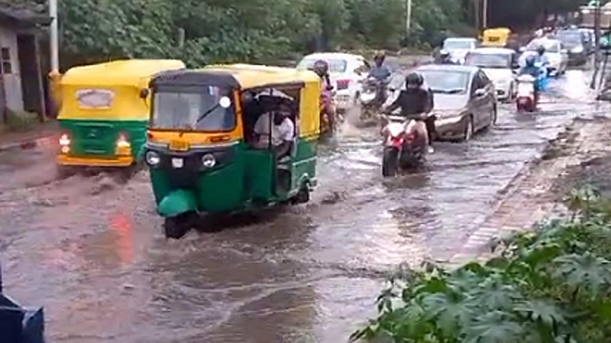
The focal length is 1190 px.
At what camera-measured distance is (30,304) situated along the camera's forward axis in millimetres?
10398

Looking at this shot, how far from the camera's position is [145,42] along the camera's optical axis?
29.9 metres

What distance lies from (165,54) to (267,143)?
59.5ft

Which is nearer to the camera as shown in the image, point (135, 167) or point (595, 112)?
point (135, 167)

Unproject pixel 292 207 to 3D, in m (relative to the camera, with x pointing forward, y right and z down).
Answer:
(14.98, -0.16, 0.45)

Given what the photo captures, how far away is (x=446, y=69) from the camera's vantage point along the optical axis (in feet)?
76.7

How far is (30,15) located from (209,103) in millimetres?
13703

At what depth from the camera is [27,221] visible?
1448 centimetres

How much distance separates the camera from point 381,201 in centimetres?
1553

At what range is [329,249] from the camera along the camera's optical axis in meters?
12.5

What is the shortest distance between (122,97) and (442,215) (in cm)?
624

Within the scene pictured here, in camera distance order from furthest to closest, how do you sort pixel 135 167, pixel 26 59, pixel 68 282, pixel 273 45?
pixel 273 45 → pixel 26 59 → pixel 135 167 → pixel 68 282

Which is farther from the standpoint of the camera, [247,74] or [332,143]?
[332,143]

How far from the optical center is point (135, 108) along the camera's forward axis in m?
18.4

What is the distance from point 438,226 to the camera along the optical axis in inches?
540

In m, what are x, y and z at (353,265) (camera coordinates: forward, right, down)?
(11.73, 0.47, 0.93)

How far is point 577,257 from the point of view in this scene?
14.9 feet

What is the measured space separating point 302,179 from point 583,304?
10.1 metres

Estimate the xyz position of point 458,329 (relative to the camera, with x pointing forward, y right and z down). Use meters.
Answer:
(4.11, 0.53, 0.55)

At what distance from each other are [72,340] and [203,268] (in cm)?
255

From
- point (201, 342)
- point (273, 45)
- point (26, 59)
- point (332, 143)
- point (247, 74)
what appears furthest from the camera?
point (273, 45)

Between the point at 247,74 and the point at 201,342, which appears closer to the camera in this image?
the point at 201,342

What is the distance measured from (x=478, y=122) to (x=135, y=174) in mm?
7725
